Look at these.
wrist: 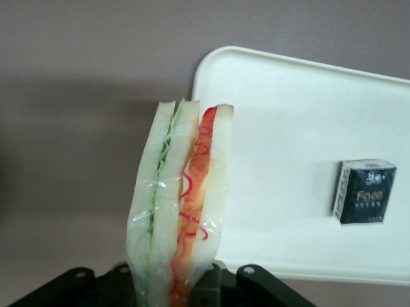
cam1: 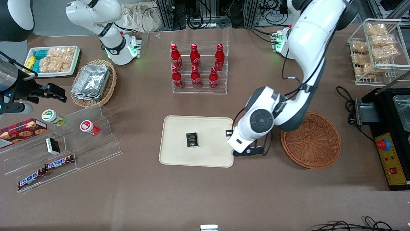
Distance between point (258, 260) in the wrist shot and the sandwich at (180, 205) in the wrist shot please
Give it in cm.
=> 24.7 cm
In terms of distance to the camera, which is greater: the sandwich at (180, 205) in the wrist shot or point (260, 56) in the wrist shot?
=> Point (260, 56) in the wrist shot
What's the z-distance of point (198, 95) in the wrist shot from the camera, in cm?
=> 25.0 cm
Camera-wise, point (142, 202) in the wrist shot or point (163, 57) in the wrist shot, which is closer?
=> Point (142, 202) in the wrist shot
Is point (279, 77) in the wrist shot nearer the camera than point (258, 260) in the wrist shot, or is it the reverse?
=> Point (279, 77) in the wrist shot
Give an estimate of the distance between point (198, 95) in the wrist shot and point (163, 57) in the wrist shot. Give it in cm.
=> 5.0 cm
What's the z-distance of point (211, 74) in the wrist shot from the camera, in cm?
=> 24.4 cm
